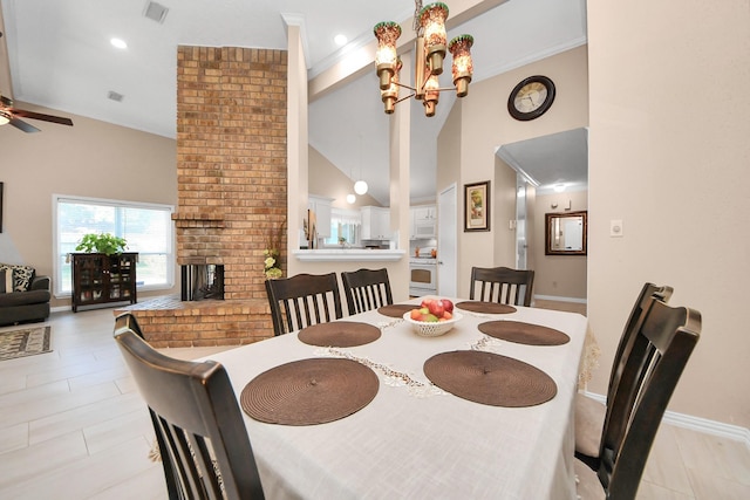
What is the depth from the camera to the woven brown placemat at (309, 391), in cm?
72.3
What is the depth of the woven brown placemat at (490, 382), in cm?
79.1
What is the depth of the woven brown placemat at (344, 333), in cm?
118.7
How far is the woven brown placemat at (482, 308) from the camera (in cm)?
166.4
